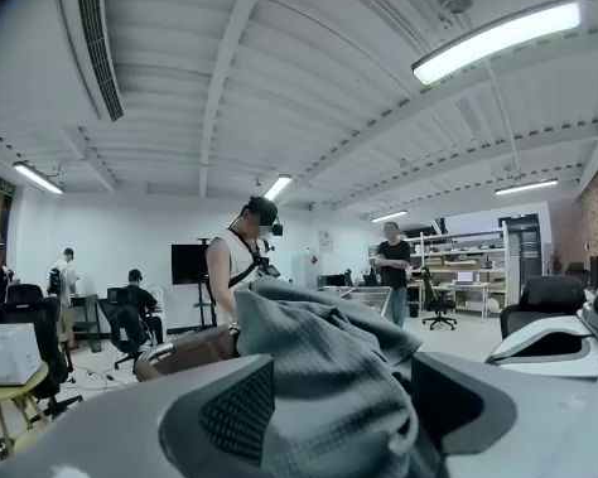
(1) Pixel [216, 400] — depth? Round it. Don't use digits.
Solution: Five centimetres.
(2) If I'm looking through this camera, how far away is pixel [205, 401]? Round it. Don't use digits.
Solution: Four centimetres.
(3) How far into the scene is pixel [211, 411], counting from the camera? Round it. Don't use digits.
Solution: Four centimetres.
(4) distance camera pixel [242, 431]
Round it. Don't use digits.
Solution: Five centimetres.
